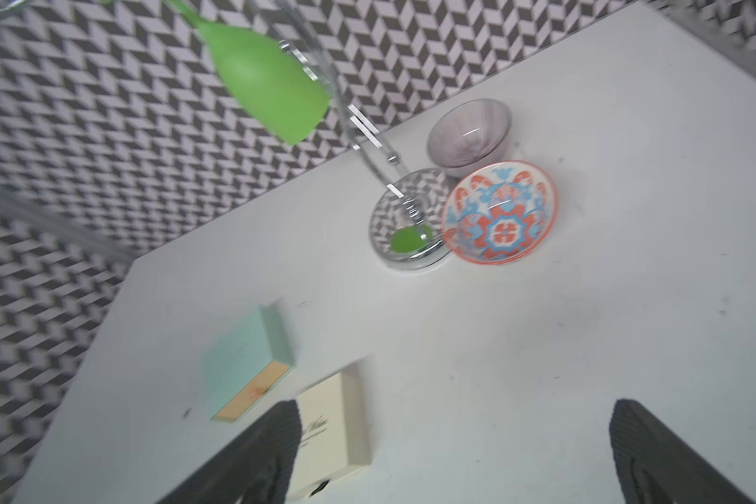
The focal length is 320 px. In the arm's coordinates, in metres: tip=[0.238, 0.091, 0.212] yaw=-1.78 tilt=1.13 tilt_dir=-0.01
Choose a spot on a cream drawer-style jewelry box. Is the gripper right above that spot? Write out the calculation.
Cream drawer-style jewelry box: pixel (340, 424)
Where the gripper would land: (533, 452)
Error right in the image: about -0.165 m
Error up in the image: about 0.020 m
Image right, in the arm's axes = (cos(yaw), sin(yaw)) = (cos(-1.78), sin(-1.78)) = (-0.208, -0.978)
Image up, in the arm's axes = (-sin(yaw), cos(yaw)) = (0.978, -0.208)
Move = error right * image right + error up * image up = -0.165 * (-0.208, -0.978) + 0.020 * (0.978, -0.208) = (0.054, 0.157) m
Goal = tip + move = (0.238, 0.091) + (0.054, 0.157) = (0.292, 0.248) m
Length of the move = sqrt(0.054^2 + 0.157^2) = 0.166 m
Lined up (within 0.02 m)? 0.166 >= 0.02, so no
